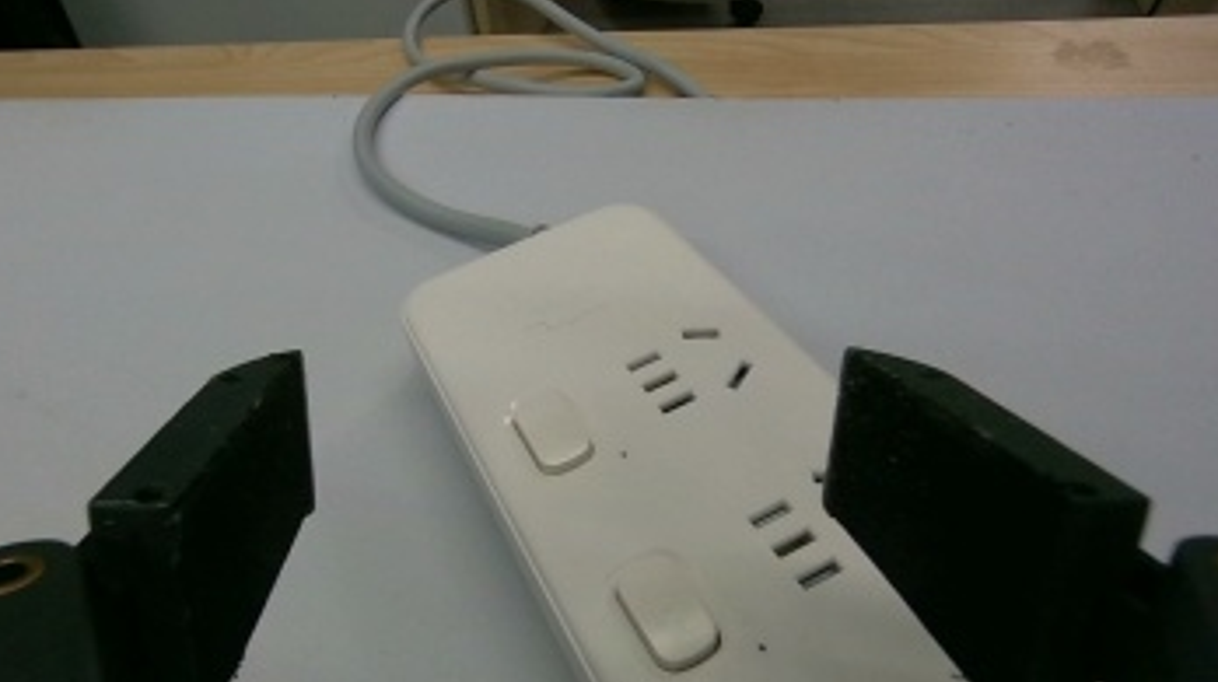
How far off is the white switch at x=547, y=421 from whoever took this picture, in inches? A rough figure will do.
It's 6 inches away.
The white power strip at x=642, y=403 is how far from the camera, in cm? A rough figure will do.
That's 15 centimeters.
